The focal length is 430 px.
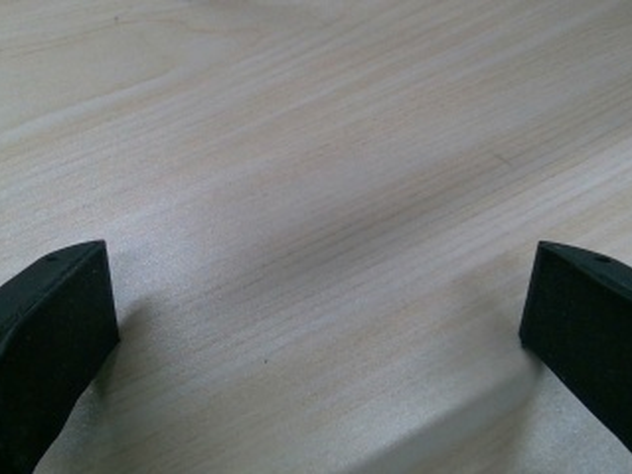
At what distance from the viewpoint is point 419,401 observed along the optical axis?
3.74 inches

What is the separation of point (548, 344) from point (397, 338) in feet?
0.10

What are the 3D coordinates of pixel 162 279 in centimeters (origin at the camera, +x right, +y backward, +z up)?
(-3.8, -10.2, -1.0)

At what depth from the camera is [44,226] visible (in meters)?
0.11

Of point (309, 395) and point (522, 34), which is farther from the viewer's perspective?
point (522, 34)

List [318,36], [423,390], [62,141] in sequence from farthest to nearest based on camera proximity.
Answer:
[318,36] → [62,141] → [423,390]

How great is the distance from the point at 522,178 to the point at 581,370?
6.1 cm

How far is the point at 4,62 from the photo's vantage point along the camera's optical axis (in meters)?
0.13

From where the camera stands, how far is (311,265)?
0.351 feet

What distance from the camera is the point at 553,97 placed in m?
0.14

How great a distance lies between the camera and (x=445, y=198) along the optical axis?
0.388 feet

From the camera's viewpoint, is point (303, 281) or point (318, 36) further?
point (318, 36)

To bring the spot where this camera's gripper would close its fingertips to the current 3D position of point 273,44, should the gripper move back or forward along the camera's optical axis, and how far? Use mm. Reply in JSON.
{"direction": "forward", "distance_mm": 26}

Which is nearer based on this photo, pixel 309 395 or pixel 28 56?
pixel 309 395

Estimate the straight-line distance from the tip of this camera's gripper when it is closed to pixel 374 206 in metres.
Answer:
0.02

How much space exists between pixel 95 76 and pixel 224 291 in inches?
3.29

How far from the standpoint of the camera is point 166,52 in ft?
0.44

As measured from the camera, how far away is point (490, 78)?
0.457 ft

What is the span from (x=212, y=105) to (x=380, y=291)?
0.241 feet

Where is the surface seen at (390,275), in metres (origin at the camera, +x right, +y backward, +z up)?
(0.018, -0.107, -0.009)

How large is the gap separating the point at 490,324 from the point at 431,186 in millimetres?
39

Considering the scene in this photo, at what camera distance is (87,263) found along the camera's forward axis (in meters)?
0.07

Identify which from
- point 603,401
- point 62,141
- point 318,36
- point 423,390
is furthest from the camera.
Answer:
point 318,36

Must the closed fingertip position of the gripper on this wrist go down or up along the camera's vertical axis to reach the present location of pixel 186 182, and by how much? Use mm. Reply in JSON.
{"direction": "up", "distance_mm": 22}

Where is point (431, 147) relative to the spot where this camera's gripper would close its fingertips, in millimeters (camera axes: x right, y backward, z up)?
(33, -12, 33)

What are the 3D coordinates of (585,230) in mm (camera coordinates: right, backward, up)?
(70, -117, 2)

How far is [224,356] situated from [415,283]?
0.161 ft
